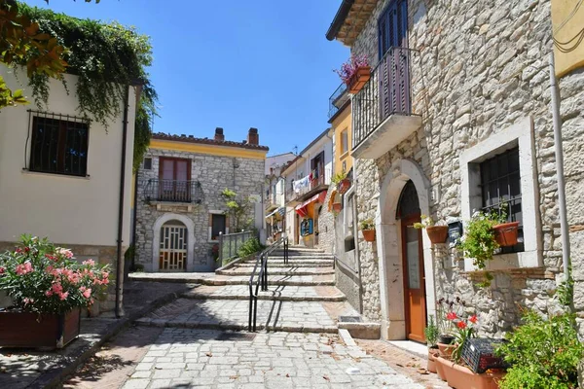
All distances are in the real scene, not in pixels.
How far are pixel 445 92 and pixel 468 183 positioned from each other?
1.38 metres

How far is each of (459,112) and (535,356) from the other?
295 cm

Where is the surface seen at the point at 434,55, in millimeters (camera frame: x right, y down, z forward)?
(1915, -1862, 6480)

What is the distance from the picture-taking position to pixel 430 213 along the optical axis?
21.0ft

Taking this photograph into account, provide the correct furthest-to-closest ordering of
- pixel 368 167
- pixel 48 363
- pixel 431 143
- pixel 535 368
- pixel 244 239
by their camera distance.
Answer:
pixel 244 239, pixel 368 167, pixel 431 143, pixel 48 363, pixel 535 368

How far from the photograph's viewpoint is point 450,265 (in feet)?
19.5

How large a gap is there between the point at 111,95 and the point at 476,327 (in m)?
7.00

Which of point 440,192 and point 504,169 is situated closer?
point 504,169

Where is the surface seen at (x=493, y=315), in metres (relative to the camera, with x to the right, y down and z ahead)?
(2.07, 1.24, 4.94)

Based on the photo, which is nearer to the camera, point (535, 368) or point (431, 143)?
point (535, 368)

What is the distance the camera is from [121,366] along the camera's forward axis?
19.1ft

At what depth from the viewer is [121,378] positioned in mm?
5297

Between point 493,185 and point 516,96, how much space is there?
100 cm

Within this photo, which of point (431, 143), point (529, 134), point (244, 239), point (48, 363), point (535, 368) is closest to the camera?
point (535, 368)

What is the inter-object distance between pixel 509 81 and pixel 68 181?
22.8 feet

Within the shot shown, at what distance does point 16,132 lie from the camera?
796 centimetres

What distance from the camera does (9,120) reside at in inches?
312

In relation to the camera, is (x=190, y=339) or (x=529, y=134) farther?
(x=190, y=339)

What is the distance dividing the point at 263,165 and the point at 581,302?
68.1ft

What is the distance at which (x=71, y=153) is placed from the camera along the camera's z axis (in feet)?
27.7

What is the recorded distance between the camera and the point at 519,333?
3941 mm

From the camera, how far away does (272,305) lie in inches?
410

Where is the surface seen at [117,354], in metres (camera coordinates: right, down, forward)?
(-2.32, 2.13, 6.41)
